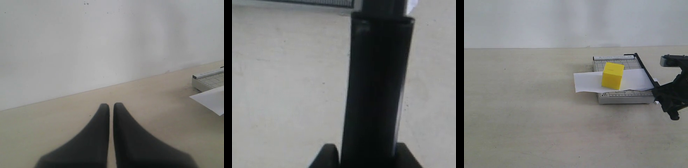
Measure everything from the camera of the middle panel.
What's the distance to the spot at pixel column 358, row 89 from the camera position in inches? Just the number. -> 3.8
The spot at pixel column 241, row 109 is less than 5 in from camera, true? (yes/no) -> no
Could you figure out which of the spot at pixel column 257, row 99 and the spot at pixel column 396, row 76 is farther away? -> spot at pixel column 257, row 99
